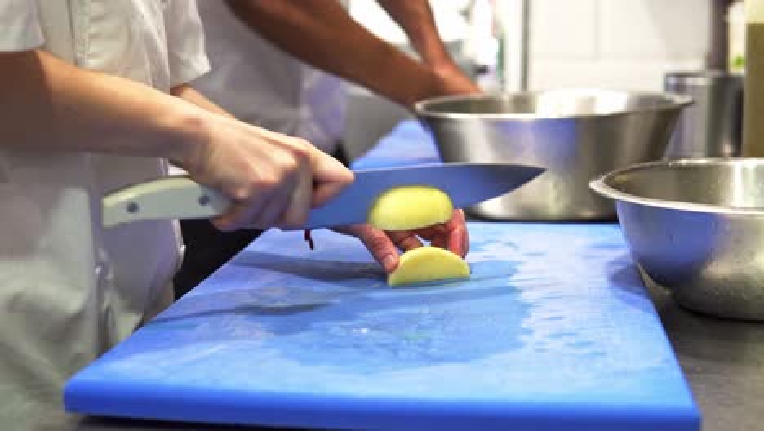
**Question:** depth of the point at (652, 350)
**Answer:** around 1.44 m

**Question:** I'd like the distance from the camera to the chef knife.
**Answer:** around 1.61 m

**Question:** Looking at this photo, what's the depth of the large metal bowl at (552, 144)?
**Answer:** around 1.86 m

